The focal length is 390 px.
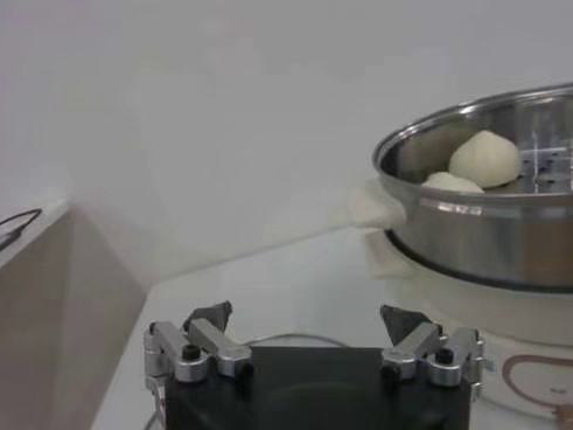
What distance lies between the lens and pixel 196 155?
67.0cm

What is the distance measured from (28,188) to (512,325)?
752 millimetres

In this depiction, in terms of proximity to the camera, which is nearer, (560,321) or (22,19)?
(560,321)

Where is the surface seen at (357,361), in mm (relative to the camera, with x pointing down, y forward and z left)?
(60, 156, -29)

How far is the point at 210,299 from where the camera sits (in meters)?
0.640

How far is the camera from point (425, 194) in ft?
0.927

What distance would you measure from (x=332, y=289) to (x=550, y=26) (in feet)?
1.821

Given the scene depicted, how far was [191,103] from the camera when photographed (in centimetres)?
63.5

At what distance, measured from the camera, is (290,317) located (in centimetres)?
54.4

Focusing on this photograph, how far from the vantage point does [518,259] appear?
0.254m

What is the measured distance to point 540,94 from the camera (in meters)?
0.425

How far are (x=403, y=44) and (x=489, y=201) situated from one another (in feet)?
1.500

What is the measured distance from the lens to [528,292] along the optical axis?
25.6cm

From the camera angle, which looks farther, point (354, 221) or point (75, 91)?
point (75, 91)

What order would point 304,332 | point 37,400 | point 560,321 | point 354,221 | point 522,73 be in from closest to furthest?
1. point 560,321
2. point 354,221
3. point 304,332
4. point 522,73
5. point 37,400

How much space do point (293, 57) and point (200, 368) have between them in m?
0.563

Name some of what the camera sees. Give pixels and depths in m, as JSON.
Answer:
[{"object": "steamer", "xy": [536, 235], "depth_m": 0.240}]

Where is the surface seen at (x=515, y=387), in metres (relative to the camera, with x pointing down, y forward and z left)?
(0.143, 0.312, -0.190)
